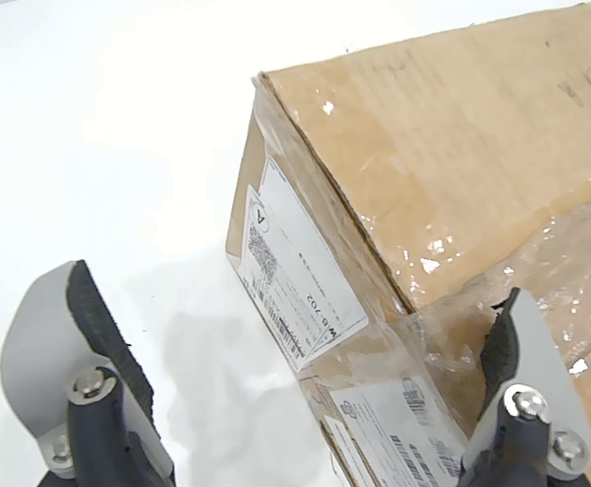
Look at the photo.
- i need the depth for the spot at (x=317, y=262)
- roughly 15.4 cm
- How far is the spot at (x=478, y=354) from me, looking through this camera?
- roughly 11.5 cm
- The spot at (x=397, y=286) is it farther from camera than the spot at (x=198, y=25)?
- no
- How far apart are the spot at (x=198, y=25) and the spot at (x=573, y=397) in real space, point to point?
- roughly 38.4 cm
- Can you tell how far the spot at (x=534, y=156) is from the camera?
- roughly 15.6 cm
- From this vantage point, how far off is the spot at (x=562, y=200)?
- roughly 15.1 cm
